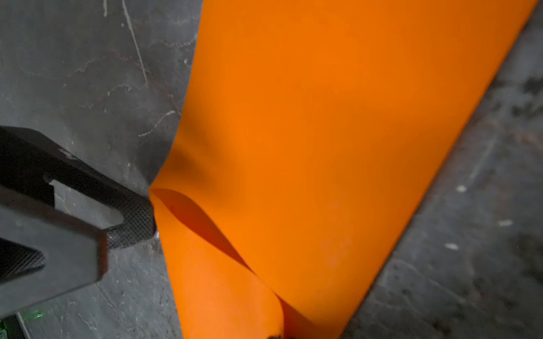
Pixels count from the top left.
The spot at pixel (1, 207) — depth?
I'd estimate 8 cm.
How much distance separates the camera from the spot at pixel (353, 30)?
The depth is 7 cm.
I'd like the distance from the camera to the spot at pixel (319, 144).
8 cm.
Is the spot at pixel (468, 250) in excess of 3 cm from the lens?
Yes.
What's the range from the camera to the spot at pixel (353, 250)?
8 cm, roughly.
